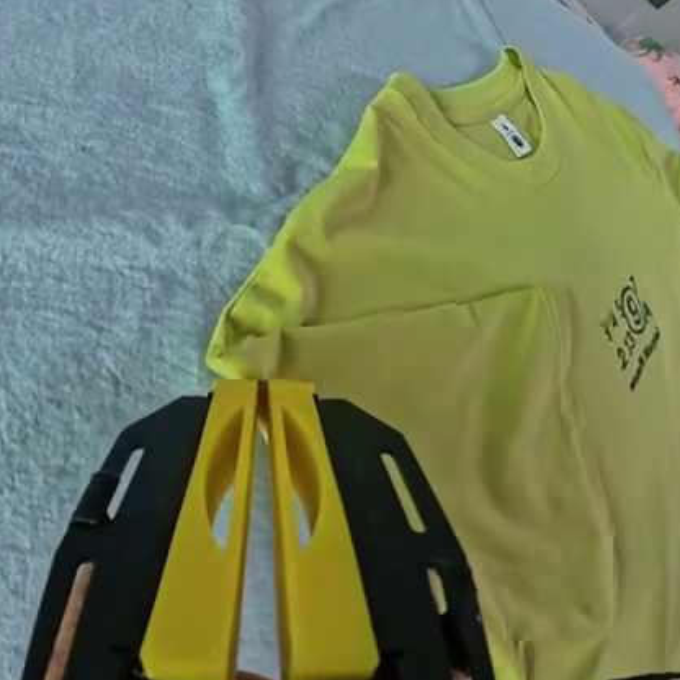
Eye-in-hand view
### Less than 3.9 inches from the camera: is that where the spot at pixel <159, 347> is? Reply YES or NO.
NO

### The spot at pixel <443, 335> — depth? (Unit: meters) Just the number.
0.247

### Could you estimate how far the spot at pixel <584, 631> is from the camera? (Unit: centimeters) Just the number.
25.9

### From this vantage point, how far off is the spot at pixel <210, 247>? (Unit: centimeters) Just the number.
19.9

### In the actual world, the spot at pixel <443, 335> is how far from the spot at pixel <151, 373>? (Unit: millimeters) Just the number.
151

